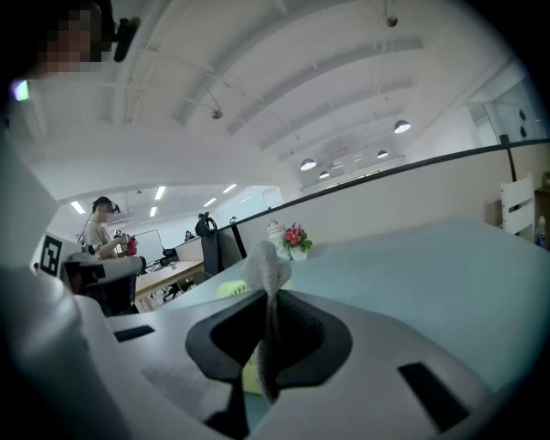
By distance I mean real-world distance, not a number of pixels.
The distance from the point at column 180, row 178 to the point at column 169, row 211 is 341 cm.
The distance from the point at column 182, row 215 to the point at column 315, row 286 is 603 cm.
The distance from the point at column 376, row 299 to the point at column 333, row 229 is 42 cm.
